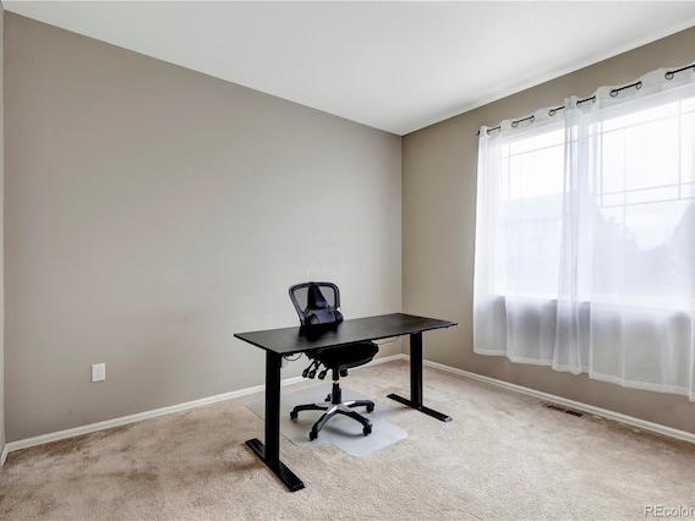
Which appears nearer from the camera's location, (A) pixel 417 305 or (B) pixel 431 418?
(B) pixel 431 418

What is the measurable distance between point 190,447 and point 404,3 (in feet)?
9.77

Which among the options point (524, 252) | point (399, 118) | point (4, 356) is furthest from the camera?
point (399, 118)

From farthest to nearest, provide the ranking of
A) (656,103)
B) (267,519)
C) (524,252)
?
(524,252) → (656,103) → (267,519)

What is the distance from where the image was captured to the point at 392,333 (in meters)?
2.54

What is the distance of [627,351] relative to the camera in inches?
106

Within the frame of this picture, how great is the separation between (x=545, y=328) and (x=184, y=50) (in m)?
3.50

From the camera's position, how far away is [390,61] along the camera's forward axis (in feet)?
9.53

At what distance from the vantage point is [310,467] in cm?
212

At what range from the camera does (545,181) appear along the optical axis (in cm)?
319

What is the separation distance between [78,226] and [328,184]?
2203 mm

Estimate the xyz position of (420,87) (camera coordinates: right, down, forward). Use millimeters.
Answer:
(634, -1517, 3360)

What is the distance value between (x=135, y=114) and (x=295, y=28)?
1297 mm

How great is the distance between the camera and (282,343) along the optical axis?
7.33 feet

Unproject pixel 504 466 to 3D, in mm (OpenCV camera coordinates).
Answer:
(880, 1158, 2174)

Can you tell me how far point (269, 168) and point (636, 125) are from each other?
2.78m

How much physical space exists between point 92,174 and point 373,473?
2595 millimetres

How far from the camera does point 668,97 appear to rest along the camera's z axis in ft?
8.37

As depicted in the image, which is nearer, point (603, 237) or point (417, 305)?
point (603, 237)

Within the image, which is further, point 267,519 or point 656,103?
point 656,103

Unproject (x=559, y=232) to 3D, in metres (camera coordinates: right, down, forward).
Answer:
(1.69, -0.22, 3.10)

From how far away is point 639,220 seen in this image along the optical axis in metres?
2.65

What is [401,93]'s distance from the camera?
3.47 m
